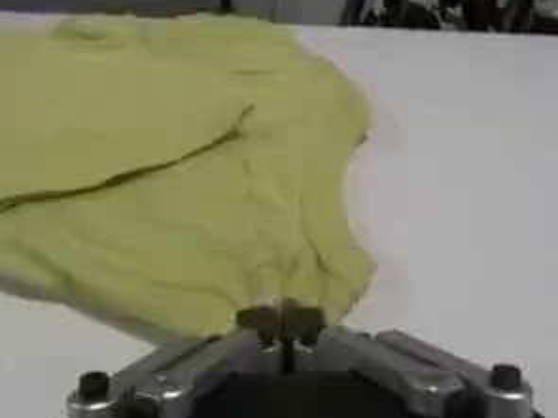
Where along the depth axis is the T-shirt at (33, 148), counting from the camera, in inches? 13.6 in
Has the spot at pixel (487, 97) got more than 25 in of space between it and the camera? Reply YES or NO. NO
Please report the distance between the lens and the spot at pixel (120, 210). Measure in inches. 11.6 in
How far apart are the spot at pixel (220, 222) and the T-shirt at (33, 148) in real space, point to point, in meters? 0.132 m
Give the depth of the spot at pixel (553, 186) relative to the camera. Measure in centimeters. 32.1 cm
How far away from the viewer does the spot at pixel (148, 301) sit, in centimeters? 23.7 cm
